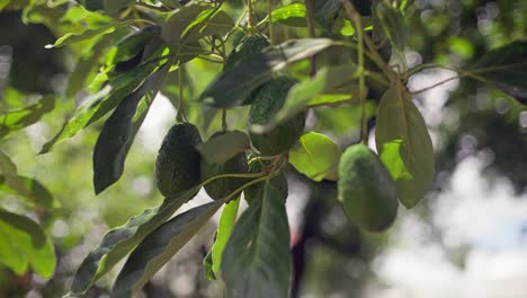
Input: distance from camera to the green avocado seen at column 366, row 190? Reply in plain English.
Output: I'd say 4.2 feet.
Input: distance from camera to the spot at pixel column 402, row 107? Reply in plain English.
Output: I'd say 4.9 feet.
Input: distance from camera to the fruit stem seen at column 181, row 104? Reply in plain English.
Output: I'd say 5.4 feet.
